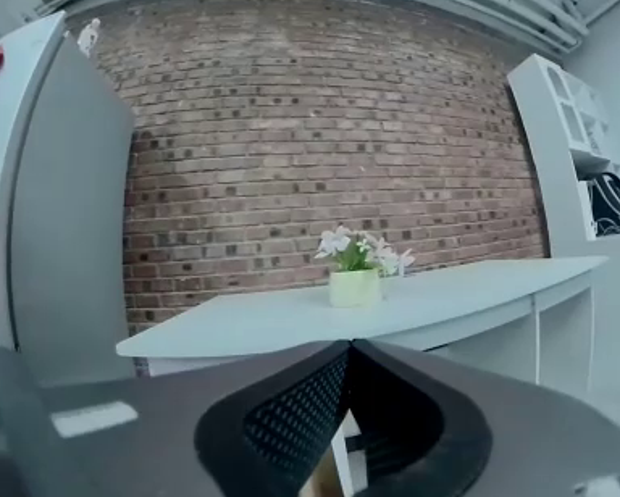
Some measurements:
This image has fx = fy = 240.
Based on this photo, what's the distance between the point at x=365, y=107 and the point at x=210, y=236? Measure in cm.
88.4
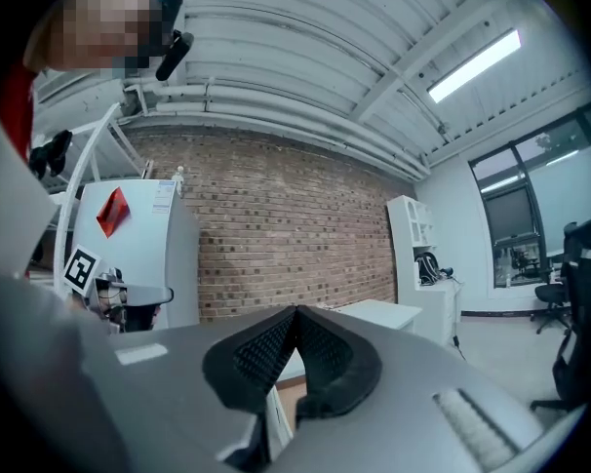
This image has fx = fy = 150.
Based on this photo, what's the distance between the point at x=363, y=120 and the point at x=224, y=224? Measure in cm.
178.0
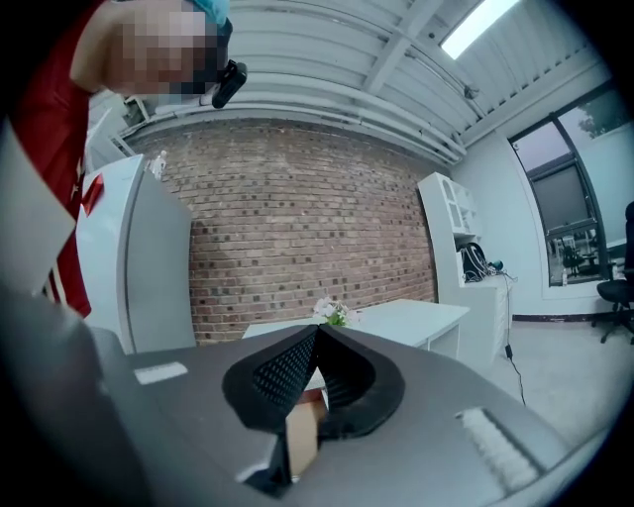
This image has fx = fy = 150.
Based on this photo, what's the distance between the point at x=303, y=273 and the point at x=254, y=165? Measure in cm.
91.5
